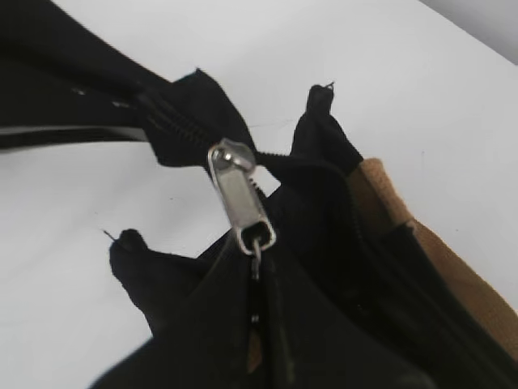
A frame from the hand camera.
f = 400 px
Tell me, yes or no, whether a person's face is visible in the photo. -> No, there is no face visible in the photo.
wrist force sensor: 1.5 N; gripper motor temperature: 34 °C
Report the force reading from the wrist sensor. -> 1.5 N
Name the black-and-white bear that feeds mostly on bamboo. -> The giant panda
what in-plane offset gets the end effector aligned with the silver zipper @ (x=240, y=202) in the wrist cam view
Measure in centimetres. -> 0.4 left; 2.2 up
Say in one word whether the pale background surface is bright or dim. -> Bright
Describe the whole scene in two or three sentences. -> A black fabric item, which looks like an open bag or pouch, lies on a plain pale surface. A silver zipper pull with a dark cord hanging from it is near the middle of the view, and a strip of tan material shows along the right side.
